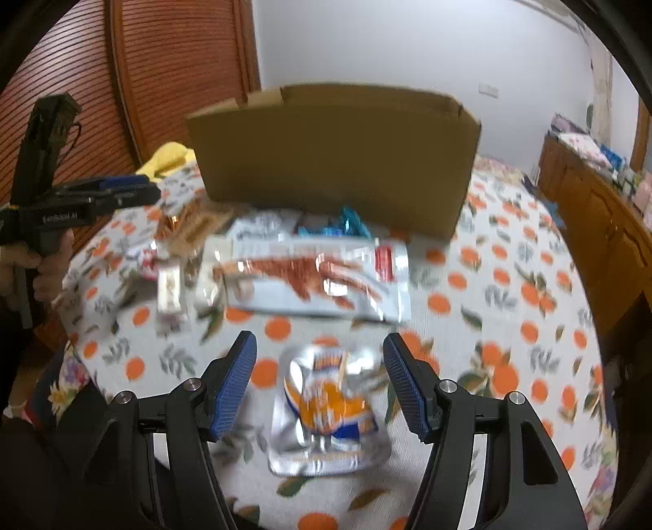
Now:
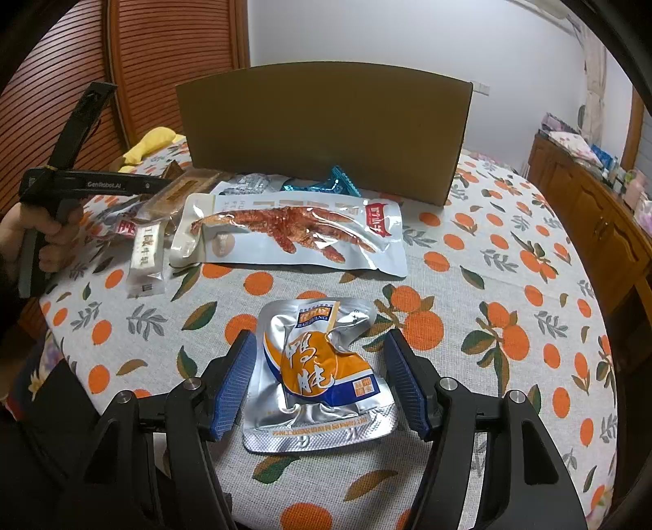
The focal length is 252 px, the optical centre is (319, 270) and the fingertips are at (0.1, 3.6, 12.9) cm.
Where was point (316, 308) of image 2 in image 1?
[328, 357]
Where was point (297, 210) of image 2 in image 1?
[311, 260]
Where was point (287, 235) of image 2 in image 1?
[302, 283]
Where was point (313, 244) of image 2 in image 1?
[325, 291]
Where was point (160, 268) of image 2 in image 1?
[185, 310]
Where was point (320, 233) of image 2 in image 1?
[332, 281]
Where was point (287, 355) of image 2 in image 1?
[304, 398]
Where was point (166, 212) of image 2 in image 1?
[186, 253]
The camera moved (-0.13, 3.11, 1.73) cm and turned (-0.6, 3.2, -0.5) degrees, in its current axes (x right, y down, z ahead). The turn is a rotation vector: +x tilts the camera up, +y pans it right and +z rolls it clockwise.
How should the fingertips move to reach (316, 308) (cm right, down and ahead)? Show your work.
Match in image 1: (328, 357)
Lens distortion: too large to triangulate
Estimated depth ≈ 13.0 cm
Right of the camera = (x − centre x) × depth ÷ focal length = (316 − 319) × 13.0 ÷ 252 = -0.2 cm
Down from the camera = (y − centre y) × depth ÷ focal length = (308 − 270) × 13.0 ÷ 252 = 2.0 cm
From the fingertips = (right, down, depth) − fingertips = (-0.2, 2.0, 13.0) − (0.1, 3.6, 12.9) = (-0.3, -1.6, 0.1) cm
If I closed now, would that point be between the fingertips? maybe
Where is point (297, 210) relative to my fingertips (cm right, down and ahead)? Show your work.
Match in image 1: (311, 260)
Lens distortion: small
With the camera's turn undone = (311, 260) rotated by (0.6, -3.2, 0.5) degrees = (297, 257)
Parallax in y = 257 − 210 = 47 px
Pixels from centre = 257 − 270 = -13 px
Depth = (focal length × move down − pixels from centre × move ahead) ÷ parallax = (252 × 3.11 − (-13) × 1.73) ÷ 47 = (783.72 − (-22.49)) ÷ 47 = 806.21 ÷ 47 = 17.2 cm
Right of the camera = (x − centre x) × depth ÷ focal length = (297 − 319) × 17.2 ÷ 252 = -1.5 cm
Down from the camera = (y − centre y) × depth ÷ focal length = (210 − 270) × 17.2 ÷ 252 = -4.1 cm
From the fingertips = (right, down, depth) − fingertips = (-1.5, -4.1, 17.2) − (0.1, 3.6, 12.9) = (-1.6, -7.7, 4.3) cm
If I closed now, would that point be between the fingertips? no
